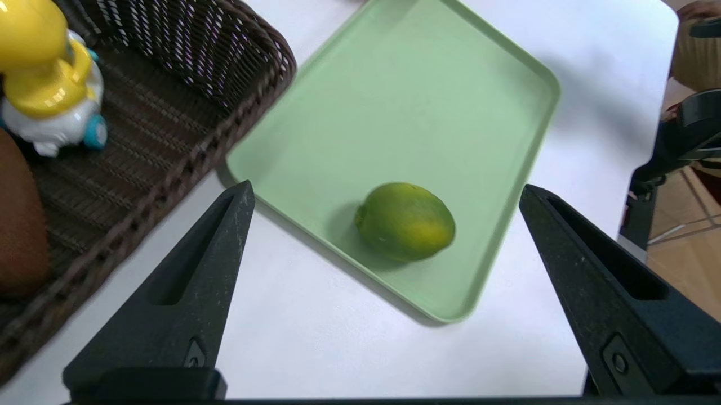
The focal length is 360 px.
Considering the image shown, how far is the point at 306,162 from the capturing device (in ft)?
1.14

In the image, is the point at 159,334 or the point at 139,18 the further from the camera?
the point at 139,18

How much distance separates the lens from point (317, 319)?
0.30m

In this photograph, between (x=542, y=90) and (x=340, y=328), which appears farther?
(x=542, y=90)

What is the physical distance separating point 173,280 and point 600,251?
10.4 centimetres

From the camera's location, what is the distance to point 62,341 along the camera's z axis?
0.811 ft

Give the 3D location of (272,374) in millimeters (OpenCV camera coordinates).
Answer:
(-67, 130, 277)

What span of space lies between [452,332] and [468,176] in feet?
0.54

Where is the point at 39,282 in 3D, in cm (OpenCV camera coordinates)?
(-20.6, 5.0, 23.2)

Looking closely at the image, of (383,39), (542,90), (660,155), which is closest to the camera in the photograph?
(383,39)

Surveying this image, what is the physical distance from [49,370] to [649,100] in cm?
77.2

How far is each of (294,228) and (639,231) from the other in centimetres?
57.0

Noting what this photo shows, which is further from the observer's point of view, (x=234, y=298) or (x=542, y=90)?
(x=542, y=90)

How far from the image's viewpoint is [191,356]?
0.07 meters

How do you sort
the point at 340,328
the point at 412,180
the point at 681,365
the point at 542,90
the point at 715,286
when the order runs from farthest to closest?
the point at 715,286
the point at 542,90
the point at 412,180
the point at 340,328
the point at 681,365

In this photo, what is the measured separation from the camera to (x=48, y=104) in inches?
9.18

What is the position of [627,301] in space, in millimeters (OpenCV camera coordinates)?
(56, 20, 75)

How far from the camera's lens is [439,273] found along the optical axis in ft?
1.14

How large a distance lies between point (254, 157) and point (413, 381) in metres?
0.24

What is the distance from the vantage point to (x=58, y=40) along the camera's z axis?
0.21 meters

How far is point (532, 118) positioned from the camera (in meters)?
0.46

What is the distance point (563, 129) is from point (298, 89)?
0.35 metres

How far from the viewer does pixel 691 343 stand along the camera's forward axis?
66 millimetres
